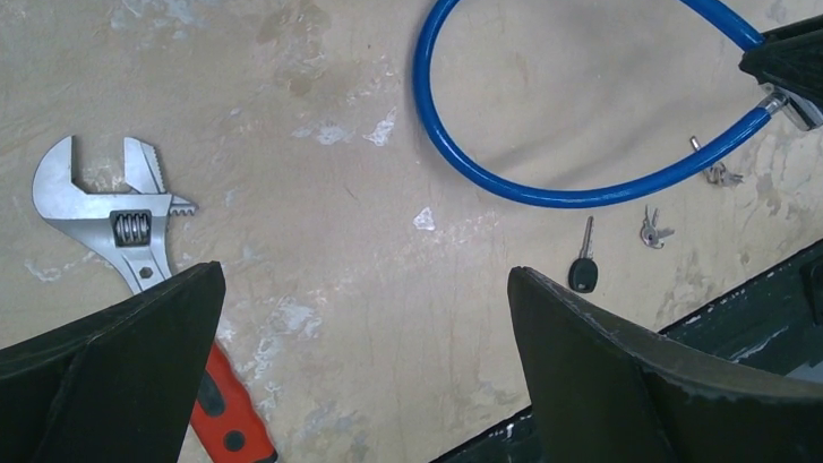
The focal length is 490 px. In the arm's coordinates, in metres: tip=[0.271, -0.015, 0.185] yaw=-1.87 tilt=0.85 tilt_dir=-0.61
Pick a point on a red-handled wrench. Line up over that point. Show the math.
Red-handled wrench: at (117, 222)
Going straight down, the gripper lands at: (285, 222)
Gap right in the image ≈ -0.094 m
Gap up in the image ≈ 0.004 m
Image right, in the arm's axes = (cos(yaw), sin(yaw)) = (cos(-1.87), sin(-1.87)) = (-0.295, -0.956)
Image up, in the arm's axes = (-sin(yaw), cos(yaw)) = (0.956, -0.295)
Move = gap right × image right + gap up × image up = -0.094 × (-0.295, -0.956) + 0.004 × (0.956, -0.295) = (0.032, 0.089) m
Goal = tip + move = (0.271, -0.015) + (0.032, 0.089) = (0.303, 0.074) m
Length of the move = √(0.032² + 0.089²) = 0.095 m
Lined up to begin with (within 0.02 m)? 0.095 ≥ 0.02, so no
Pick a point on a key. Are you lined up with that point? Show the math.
Key: at (584, 271)
Going straight down, the gripper lands at: (285, 222)
Gap right in the image ≈ 0.243 m
Gap up in the image ≈ -0.047 m
Image right, in the arm's axes = (cos(yaw), sin(yaw)) = (cos(-1.87), sin(-1.87)) = (-0.295, -0.956)
Image up, in the arm's axes = (-sin(yaw), cos(yaw)) = (0.956, -0.295)
Move = gap right × image right + gap up × image up = 0.243 × (-0.295, -0.956) + (-0.047) × (0.956, -0.295) = (-0.117, -0.218) m
Goal = tip + move = (0.271, -0.015) + (-0.117, -0.218) = (0.154, -0.233) m
Length of the move = √((-0.117)² + (-0.218)²) = 0.247 m
Lined up (within 0.02 m)? 0.247 ≥ 0.02, so no
